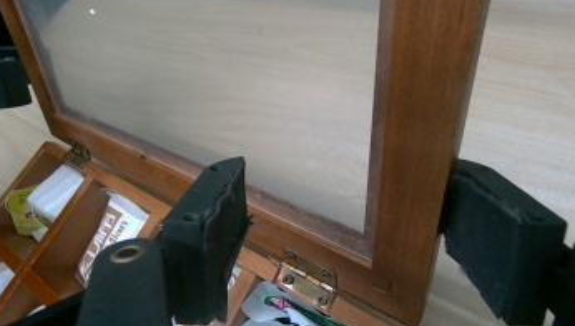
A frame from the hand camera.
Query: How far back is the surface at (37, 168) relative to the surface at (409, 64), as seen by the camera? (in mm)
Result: about 176 millimetres
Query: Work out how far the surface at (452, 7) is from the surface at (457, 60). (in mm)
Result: about 10 millimetres
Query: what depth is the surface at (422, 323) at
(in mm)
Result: about 160 millimetres
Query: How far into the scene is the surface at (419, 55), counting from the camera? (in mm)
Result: about 70 millimetres
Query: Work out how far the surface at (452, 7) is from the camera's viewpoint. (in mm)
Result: about 64 millimetres
